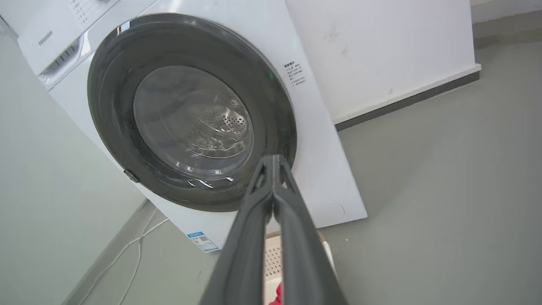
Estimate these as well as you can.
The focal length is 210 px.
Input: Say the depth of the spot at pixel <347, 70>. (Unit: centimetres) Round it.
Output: The spot at pixel <347, 70> sits about 95 centimetres away.
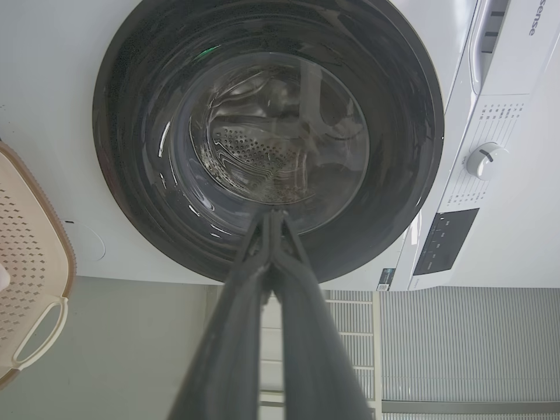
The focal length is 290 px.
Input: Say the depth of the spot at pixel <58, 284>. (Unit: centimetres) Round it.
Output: The spot at pixel <58, 284> sits about 47 centimetres away.
